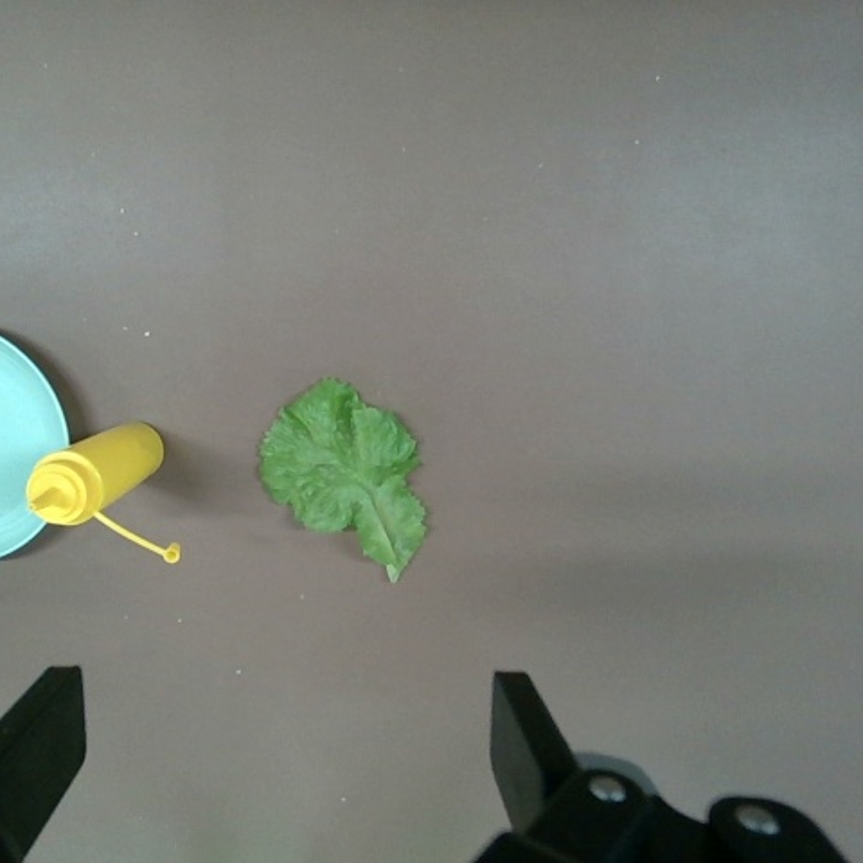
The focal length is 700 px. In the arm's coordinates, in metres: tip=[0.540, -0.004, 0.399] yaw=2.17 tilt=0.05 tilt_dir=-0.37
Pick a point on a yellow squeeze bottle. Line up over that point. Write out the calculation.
Yellow squeeze bottle: pixel (81, 477)
Spot straight below the gripper: (341, 439)
Error right in the picture ≈ -0.152 m
Error up in the picture ≈ -0.001 m
Picture right, in the arm's axes = (cos(yaw), sin(yaw)) = (cos(2.17), sin(2.17)) = (-0.564, 0.826)
Picture up, in the arm's axes = (-sin(yaw), cos(yaw)) = (-0.826, -0.564)
Move = error right × picture right + error up × picture up = -0.152 × (-0.564, 0.826) + (-0.001) × (-0.826, -0.564) = (0.087, -0.125) m
Goal = tip + move = (0.540, -0.004) + (0.087, -0.125) = (0.627, -0.129) m
Length of the move = √(0.087² + (-0.125)²) = 0.152 m
Lined up before moving (within 0.02 m)? 0.152 ≥ 0.02, so no
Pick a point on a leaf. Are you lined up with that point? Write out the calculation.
Leaf: pixel (338, 457)
Spot straight below the gripper: (341, 439)
Error right in the picture ≈ -0.002 m
Error up in the picture ≈ -0.014 m
Picture right, in the arm's axes = (cos(yaw), sin(yaw)) = (cos(2.17), sin(2.17)) = (-0.564, 0.826)
Picture up, in the arm's axes = (-sin(yaw), cos(yaw)) = (-0.826, -0.564)
Move = error right × picture right + error up × picture up = -0.002 × (-0.564, 0.826) + (-0.014) × (-0.826, -0.564) = (0.013, 0.006) m
Goal = tip + move = (0.540, -0.004) + (0.013, 0.006) = (0.553, 0.002) m
Length of the move = √(0.013² + 0.006²) = 0.014 m
Lined up (within 0.02 m)? 0.014 < 0.02, so yes
